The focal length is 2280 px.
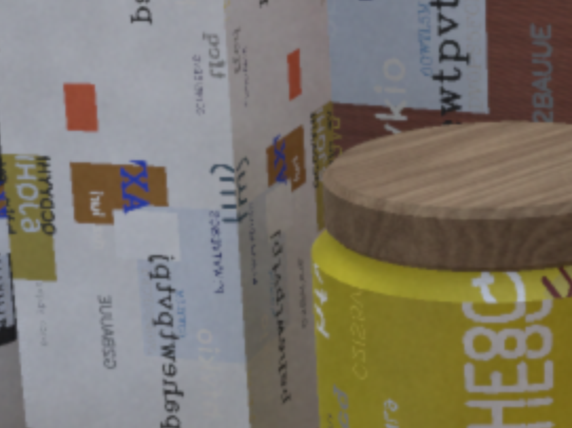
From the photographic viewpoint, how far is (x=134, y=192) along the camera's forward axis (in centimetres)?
58.8

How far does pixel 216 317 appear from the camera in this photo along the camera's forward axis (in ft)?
1.933

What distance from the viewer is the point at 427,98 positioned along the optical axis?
66.1 centimetres

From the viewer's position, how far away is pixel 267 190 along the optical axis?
59.7 centimetres

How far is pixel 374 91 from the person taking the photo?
66.9 centimetres

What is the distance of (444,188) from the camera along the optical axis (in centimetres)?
51.3

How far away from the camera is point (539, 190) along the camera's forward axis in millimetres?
507
